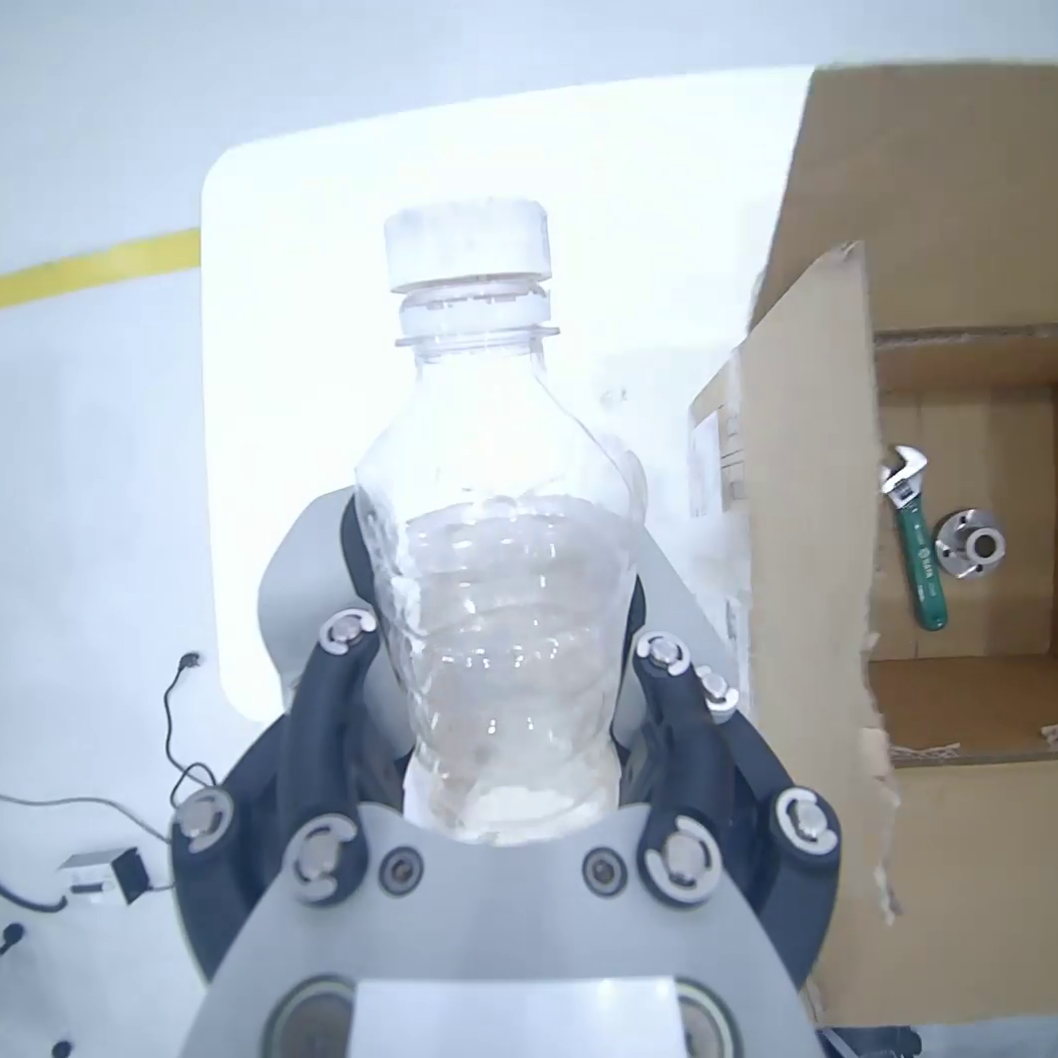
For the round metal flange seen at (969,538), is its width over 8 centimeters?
No.
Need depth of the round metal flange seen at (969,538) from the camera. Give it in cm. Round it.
37 centimeters.
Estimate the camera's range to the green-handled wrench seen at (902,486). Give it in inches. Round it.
15 inches.
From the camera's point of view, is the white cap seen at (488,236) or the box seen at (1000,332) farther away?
The box.
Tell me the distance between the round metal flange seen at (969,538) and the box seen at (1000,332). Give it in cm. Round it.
22 centimeters.
